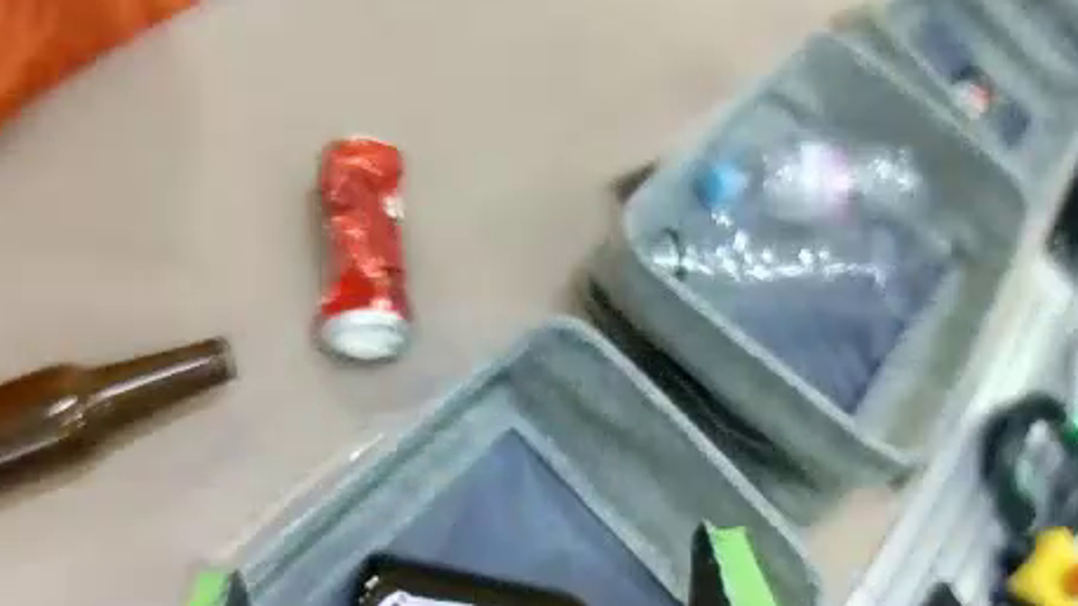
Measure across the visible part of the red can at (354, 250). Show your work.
True size ≈ 4.6 cm
Opposite edges: (322, 250), (402, 250)
Size in pixels = 402 - 322 = 80 px
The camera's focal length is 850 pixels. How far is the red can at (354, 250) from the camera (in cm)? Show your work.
Distance from the camera = focal length × true size / size in pixels = 850 × 4.6 / 80 = 48.9 cm
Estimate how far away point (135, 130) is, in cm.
52.3
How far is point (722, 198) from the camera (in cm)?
55.2
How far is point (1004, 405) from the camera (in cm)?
73.8
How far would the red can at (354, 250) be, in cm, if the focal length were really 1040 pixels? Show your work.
Distance from the camera = focal length × true size / size in pixels = 1040 × 4.6 / 80 = 59.8 cm
